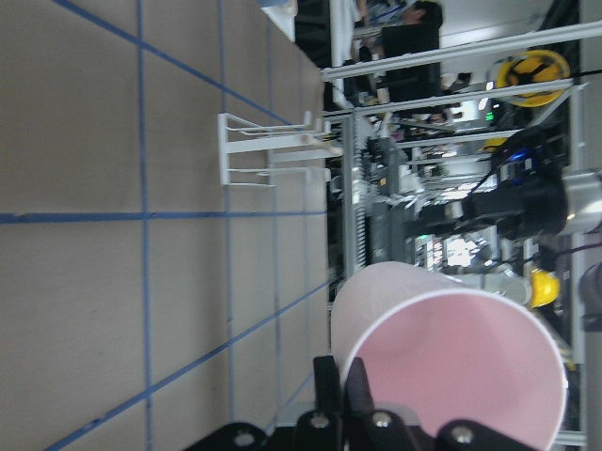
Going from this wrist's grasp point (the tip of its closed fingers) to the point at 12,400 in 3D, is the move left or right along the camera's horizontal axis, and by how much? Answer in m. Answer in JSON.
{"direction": "left", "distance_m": 0.286}

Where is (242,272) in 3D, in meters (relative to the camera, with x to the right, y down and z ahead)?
(-0.124, 0.093, 0.883)

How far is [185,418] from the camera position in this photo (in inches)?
26.59

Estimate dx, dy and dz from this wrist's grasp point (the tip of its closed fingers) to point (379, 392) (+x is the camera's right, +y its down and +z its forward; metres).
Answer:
(0.025, 0.023, 0.053)

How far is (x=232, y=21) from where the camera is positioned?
2.865 feet

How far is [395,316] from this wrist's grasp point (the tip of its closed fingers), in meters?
0.072

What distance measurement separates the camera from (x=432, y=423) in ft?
0.611

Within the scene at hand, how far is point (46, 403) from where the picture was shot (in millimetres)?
443

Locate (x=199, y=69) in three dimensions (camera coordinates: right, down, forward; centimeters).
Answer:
(-17.9, -27.2, 75.3)

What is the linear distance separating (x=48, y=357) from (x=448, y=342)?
41.7cm

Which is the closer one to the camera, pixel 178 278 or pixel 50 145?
pixel 50 145

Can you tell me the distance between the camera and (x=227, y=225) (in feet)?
2.716

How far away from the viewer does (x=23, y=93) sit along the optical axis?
432mm

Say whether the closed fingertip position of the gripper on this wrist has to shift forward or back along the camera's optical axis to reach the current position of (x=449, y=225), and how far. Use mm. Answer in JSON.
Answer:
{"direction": "forward", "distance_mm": 322}

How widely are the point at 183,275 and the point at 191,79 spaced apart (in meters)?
0.325

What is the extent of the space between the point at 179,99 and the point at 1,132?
0.316 m

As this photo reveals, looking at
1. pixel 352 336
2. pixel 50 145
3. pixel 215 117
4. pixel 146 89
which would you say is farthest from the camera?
pixel 215 117

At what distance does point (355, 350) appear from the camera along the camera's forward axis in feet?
0.468

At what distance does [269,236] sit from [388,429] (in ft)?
3.025

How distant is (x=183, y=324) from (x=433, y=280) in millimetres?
584

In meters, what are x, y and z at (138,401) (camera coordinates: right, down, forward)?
(-0.218, 0.231, 0.576)

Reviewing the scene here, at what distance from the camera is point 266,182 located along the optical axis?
1.020 m

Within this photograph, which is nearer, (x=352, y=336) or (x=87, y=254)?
(x=352, y=336)

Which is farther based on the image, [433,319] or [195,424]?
[195,424]

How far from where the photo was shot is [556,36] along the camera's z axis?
3.996 feet

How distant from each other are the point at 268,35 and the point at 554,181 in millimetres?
781

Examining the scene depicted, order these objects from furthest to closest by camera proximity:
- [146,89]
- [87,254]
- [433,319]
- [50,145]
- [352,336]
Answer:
1. [146,89]
2. [87,254]
3. [50,145]
4. [433,319]
5. [352,336]
